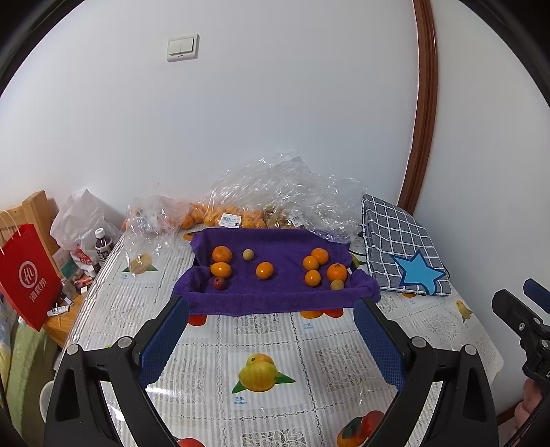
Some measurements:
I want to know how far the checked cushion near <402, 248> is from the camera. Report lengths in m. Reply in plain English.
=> In camera coordinates, the checked cushion near <402, 248> has a depth of 0.495 meters.
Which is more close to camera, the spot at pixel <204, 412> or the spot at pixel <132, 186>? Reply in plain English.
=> Looking at the spot at pixel <204, 412> and the spot at pixel <132, 186>, the camera sits closer to the spot at pixel <204, 412>.
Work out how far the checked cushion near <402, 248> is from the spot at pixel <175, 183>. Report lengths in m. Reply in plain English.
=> The distance of the checked cushion near <402, 248> from the spot at pixel <175, 183> is about 0.690 meters.
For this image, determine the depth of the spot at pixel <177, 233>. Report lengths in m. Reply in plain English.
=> In this image, the depth of the spot at pixel <177, 233> is roughly 0.512 meters.
